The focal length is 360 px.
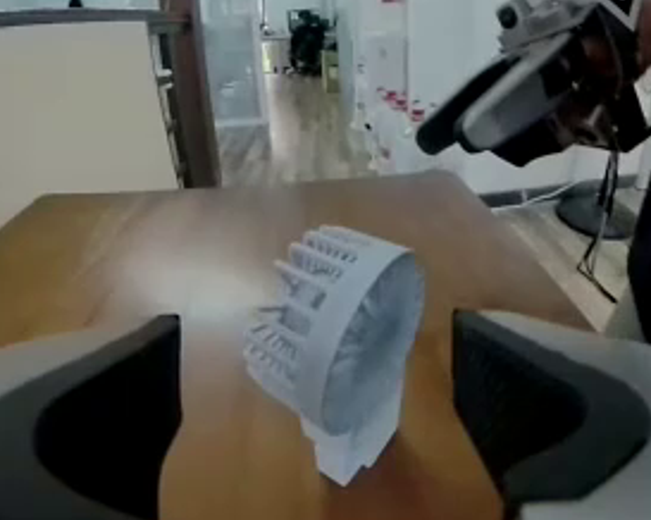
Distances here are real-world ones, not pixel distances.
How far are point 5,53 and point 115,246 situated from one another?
33.0cm

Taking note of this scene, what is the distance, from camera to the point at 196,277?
31.6cm

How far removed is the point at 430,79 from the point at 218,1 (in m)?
2.163

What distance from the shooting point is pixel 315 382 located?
0.362 feet

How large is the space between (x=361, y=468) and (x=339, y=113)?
11.965 feet

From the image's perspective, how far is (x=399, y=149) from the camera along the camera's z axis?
67.29 inches

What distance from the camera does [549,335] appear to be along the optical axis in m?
0.072

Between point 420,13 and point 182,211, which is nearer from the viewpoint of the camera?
point 182,211

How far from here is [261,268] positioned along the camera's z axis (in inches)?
12.76

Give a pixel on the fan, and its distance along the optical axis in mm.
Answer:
[342, 342], 107 mm

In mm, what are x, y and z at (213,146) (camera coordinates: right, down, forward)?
(-519, -497, 1554)

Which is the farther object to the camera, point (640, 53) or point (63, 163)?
point (63, 163)

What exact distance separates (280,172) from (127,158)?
1657 mm

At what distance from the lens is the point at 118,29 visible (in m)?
0.612

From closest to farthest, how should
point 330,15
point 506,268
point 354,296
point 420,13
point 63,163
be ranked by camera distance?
point 354,296
point 506,268
point 63,163
point 420,13
point 330,15

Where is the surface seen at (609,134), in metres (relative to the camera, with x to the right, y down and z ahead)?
(0.211, -0.078, 0.214)

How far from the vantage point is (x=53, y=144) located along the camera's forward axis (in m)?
0.475

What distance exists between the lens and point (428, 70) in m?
1.869
